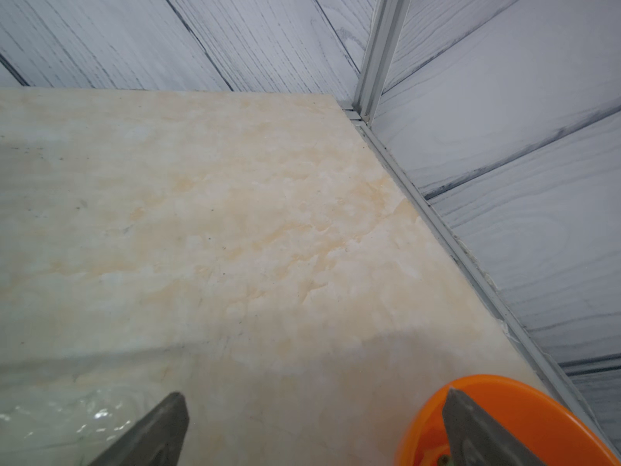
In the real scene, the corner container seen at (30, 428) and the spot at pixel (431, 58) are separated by 460 mm, point to point.
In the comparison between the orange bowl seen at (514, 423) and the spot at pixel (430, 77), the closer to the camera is the orange bowl seen at (514, 423).
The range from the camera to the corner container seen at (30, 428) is 118 mm.
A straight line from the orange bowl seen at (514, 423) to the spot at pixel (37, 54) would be 492 mm long.
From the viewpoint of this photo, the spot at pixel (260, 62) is 349 mm away.
